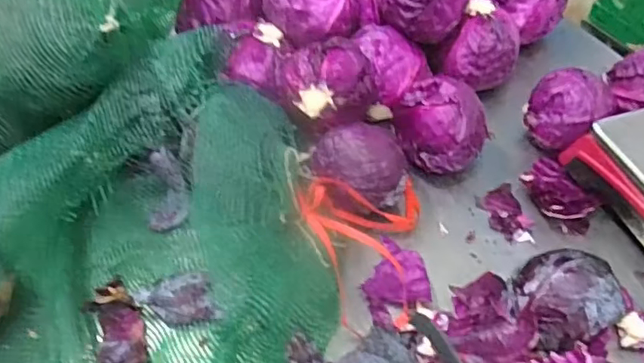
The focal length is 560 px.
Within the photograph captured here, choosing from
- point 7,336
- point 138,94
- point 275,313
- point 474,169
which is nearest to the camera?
point 275,313

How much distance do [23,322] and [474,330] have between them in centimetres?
46.7

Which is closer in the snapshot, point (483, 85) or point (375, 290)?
point (375, 290)

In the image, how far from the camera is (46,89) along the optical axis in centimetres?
60.7

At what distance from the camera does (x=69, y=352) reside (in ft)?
1.781

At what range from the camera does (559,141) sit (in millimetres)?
682

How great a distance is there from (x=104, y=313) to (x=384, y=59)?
0.446m

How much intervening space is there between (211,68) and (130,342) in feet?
1.083

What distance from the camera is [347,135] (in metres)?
0.615

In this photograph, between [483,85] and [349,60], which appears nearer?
[349,60]

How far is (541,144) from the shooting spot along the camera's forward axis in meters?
0.701

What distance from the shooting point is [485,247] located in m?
0.630

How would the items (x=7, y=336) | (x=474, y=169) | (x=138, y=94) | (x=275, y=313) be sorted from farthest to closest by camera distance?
1. (x=474, y=169)
2. (x=138, y=94)
3. (x=7, y=336)
4. (x=275, y=313)

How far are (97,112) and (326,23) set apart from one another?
29.6 centimetres

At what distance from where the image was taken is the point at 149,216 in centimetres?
67.2

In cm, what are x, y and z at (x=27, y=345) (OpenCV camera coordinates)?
(-30.3, 16.9, 57.1)

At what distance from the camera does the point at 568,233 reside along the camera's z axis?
2.075ft

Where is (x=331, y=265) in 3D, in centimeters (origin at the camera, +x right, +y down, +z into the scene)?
(1.0, 8.3, 54.5)

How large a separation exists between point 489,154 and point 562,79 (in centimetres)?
12.9

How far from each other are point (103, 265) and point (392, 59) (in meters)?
0.431

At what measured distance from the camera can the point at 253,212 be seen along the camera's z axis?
51.9 cm

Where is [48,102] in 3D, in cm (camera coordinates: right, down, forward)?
(-30.2, -8.7, 61.9)

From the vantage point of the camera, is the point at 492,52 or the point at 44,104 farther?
the point at 492,52
